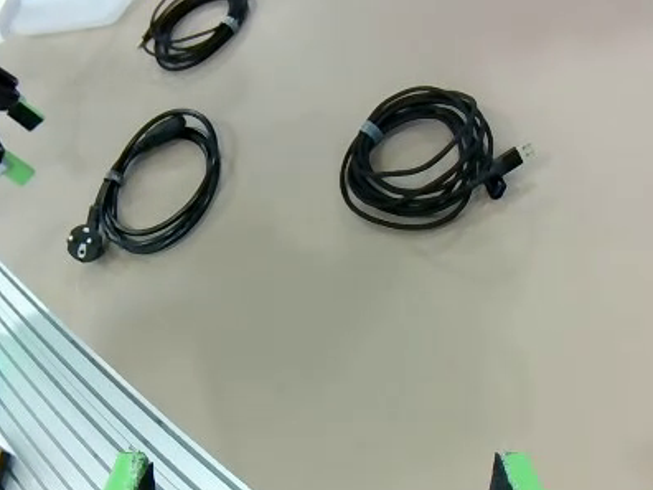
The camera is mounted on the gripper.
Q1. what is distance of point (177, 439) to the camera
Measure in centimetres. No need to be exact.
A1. About 64 centimetres.

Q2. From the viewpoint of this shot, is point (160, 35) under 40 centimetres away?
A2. No.

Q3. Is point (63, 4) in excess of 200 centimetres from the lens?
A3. No.

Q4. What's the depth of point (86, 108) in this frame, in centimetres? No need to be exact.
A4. About 74 centimetres.

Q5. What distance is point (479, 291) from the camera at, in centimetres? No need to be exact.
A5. About 44 centimetres.

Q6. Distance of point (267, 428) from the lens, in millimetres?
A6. About 453 millimetres.

